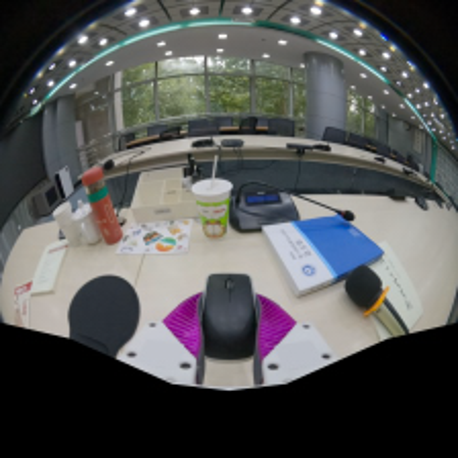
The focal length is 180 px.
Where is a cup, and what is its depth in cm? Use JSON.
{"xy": [211, 203], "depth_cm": 38.0}
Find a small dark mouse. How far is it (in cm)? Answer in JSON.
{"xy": [219, 311], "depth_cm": 12.0}
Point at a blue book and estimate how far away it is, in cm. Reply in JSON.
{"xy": [317, 254], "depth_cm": 36.3}
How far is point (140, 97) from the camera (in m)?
3.475
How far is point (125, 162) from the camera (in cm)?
138.5
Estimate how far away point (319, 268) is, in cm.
32.8
